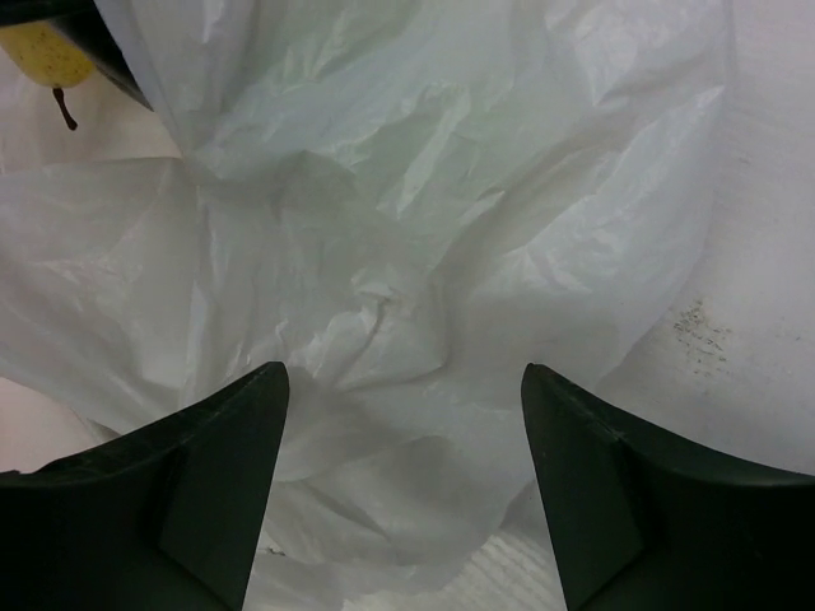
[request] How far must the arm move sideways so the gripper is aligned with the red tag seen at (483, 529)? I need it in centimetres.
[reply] I don't see a red tag.
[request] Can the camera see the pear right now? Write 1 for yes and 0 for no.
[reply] 1
